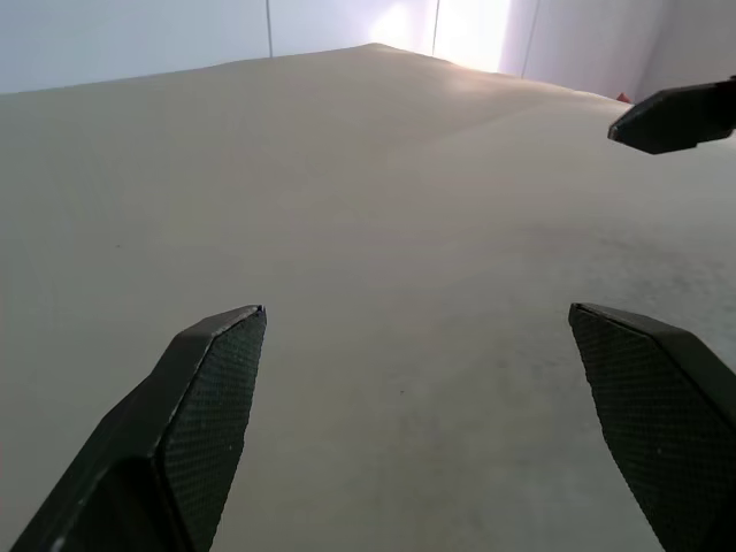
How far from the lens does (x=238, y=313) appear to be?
0.10 m

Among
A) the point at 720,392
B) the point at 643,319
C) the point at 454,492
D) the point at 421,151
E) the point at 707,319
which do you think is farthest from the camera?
the point at 421,151

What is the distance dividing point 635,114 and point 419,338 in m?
0.15

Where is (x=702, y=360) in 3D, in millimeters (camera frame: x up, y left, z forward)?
(-13, -51, 68)

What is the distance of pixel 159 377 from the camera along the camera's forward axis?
6.6 cm

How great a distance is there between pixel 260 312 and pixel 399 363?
0.11 m

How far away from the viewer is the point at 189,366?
68 mm

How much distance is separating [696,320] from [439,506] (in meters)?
0.18

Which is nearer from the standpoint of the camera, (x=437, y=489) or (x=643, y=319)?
(x=643, y=319)

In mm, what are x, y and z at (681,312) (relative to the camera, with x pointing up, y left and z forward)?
(-19, -170, 240)

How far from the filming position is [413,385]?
7.57 inches

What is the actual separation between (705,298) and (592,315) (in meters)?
0.21

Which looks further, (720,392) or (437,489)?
(437,489)

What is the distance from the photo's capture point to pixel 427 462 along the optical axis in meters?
0.16

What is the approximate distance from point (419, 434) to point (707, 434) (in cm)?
12.1

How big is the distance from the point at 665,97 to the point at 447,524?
0.706 feet

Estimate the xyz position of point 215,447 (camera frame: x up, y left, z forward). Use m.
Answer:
(-0.028, 0.025, 0.072)

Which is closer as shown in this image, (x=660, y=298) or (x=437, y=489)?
(x=437, y=489)

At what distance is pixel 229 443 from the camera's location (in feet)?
0.26

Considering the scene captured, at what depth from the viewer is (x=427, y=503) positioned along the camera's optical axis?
0.480 feet

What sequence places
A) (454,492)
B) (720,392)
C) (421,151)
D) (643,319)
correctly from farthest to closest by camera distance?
1. (421,151)
2. (454,492)
3. (643,319)
4. (720,392)

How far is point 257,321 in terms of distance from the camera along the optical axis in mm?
97

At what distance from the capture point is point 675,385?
6.7 centimetres
